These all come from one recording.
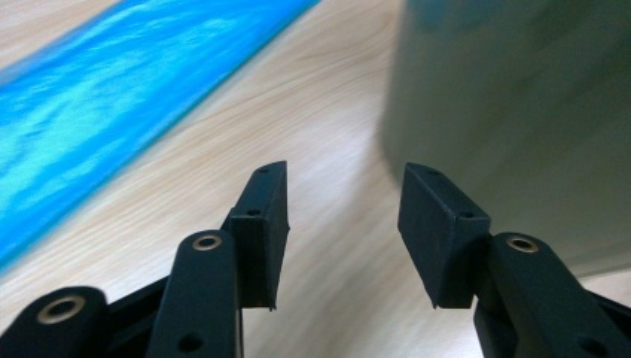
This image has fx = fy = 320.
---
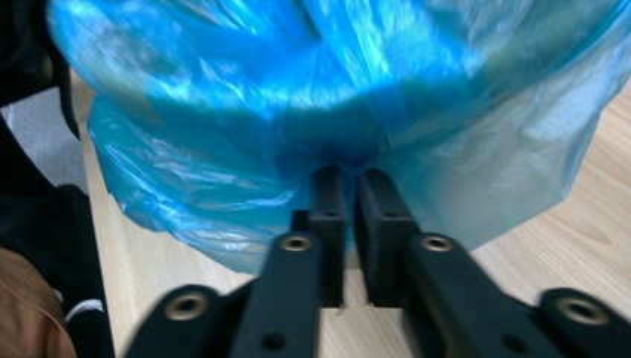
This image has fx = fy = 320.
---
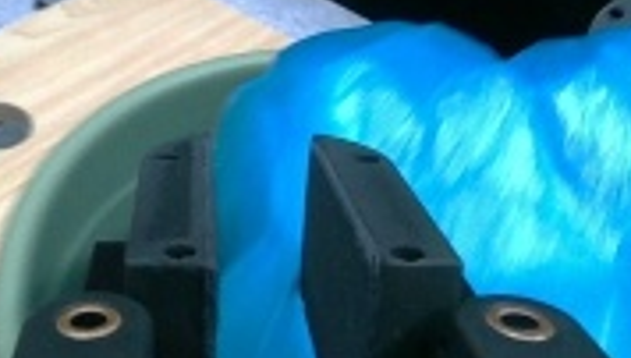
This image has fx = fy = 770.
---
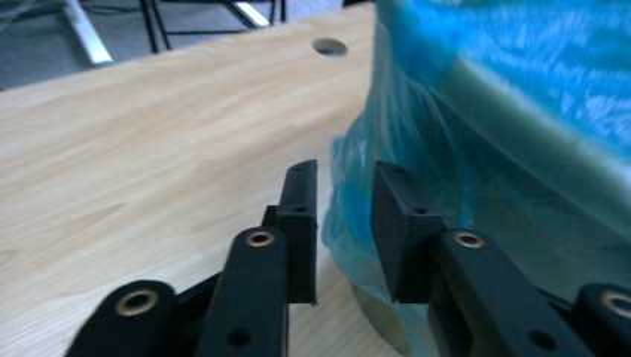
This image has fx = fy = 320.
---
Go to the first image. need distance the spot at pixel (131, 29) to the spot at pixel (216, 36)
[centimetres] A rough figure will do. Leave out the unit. 6
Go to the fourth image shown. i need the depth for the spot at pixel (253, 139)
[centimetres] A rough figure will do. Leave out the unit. 33
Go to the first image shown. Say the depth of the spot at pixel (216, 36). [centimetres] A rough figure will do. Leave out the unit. 24
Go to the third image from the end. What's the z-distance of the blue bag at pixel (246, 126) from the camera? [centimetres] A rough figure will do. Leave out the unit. 9
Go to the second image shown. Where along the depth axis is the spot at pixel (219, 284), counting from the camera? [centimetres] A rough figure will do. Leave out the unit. 26
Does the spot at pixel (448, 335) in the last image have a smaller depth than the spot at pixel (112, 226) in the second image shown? Yes
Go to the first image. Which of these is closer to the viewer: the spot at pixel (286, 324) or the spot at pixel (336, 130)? spot at pixel (286, 324)
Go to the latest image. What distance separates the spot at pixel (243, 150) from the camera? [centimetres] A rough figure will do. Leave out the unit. 31
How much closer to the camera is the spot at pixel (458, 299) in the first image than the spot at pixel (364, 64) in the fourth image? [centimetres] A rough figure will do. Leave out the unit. 36
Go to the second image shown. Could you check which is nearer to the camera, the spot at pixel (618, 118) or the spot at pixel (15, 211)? spot at pixel (618, 118)
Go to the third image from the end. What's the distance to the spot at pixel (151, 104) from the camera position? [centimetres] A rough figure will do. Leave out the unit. 9
